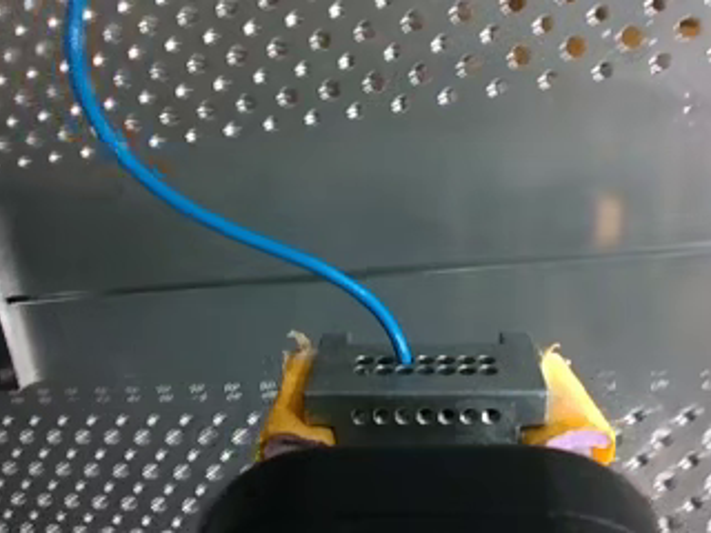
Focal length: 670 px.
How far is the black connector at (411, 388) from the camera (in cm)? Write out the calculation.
Physical size ≈ 4.0 cm
Edge pixels: (307, 388), (545, 388)
Apparent size = 545 - 307 = 238 px
Distance = focal length * physical size / apparent size = 670 * 4.0 / 238 = 11.3 cm
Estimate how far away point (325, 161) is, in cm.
29.0
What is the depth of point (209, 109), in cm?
30.3
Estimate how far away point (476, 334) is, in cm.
29.0
